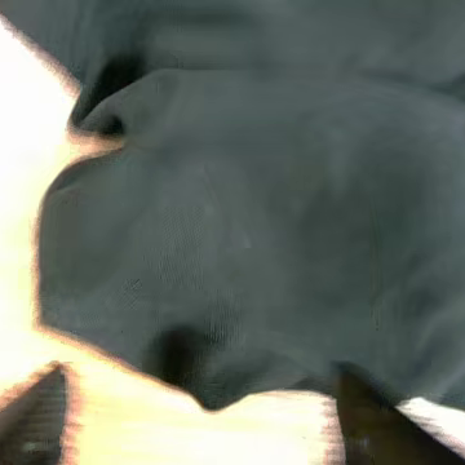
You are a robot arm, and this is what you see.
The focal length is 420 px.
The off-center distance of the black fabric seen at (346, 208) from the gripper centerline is seven centimetres to the right.
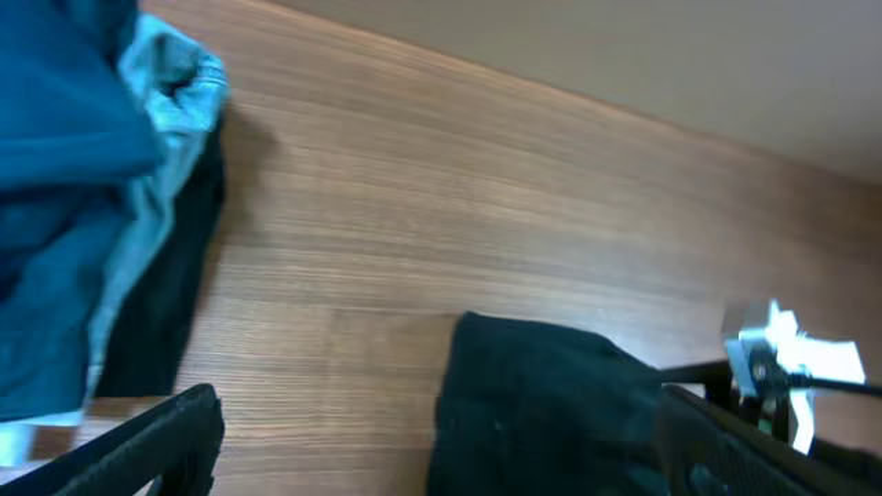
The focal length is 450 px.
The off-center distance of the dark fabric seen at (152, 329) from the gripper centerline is eighteen centimetres to the left.
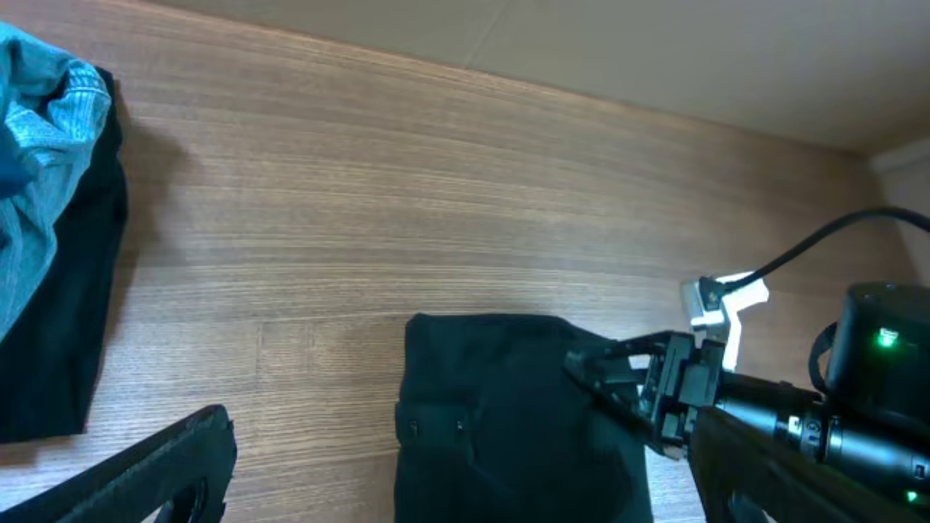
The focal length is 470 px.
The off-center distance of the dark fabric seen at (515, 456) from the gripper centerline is four centimetres to the right.
